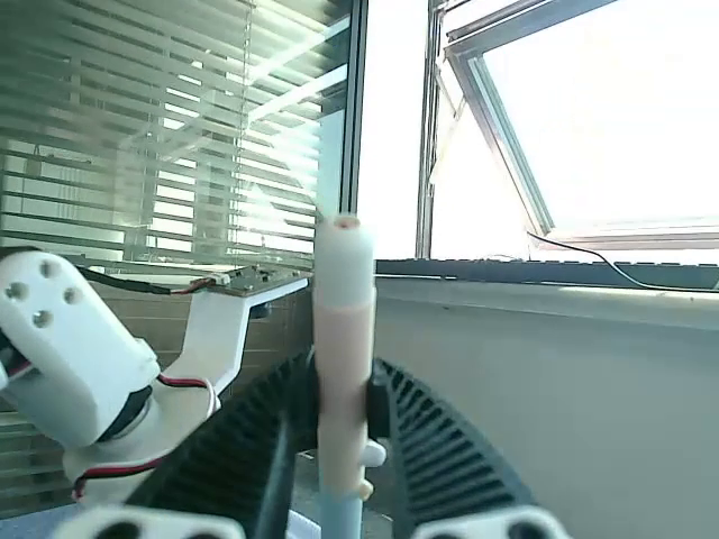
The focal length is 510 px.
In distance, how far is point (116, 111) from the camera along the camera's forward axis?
625mm

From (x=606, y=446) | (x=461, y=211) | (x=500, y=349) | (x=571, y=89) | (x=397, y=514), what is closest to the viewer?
(x=397, y=514)

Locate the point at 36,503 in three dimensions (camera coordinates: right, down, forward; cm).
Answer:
(-37.2, 25.8, 55.7)

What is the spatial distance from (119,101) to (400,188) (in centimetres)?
44.3

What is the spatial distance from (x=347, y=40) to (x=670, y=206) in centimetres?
59.7

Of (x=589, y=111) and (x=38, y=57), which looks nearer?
(x=38, y=57)

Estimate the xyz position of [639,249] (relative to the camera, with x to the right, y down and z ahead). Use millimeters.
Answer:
(479, -36, 912)

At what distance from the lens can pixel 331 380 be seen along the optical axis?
0.119m

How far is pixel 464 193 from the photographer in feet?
3.169

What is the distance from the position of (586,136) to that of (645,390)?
551 millimetres

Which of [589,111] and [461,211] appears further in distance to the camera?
[461,211]

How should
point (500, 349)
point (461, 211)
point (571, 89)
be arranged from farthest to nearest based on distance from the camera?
point (461, 211) > point (571, 89) > point (500, 349)

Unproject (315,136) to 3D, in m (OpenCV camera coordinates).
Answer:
(-0.091, -0.211, 0.799)

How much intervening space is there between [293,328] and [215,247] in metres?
0.171

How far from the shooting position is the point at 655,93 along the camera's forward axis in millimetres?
745

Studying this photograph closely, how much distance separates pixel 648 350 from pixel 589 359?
5.7 cm

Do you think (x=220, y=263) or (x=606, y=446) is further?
(x=220, y=263)

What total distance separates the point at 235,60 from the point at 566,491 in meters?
0.678

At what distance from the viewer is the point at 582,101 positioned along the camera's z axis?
83.0 centimetres

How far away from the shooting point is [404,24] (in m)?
0.876

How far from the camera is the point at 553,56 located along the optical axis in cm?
80.9

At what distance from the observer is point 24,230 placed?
22.30 inches

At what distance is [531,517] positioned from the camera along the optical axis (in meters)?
0.075
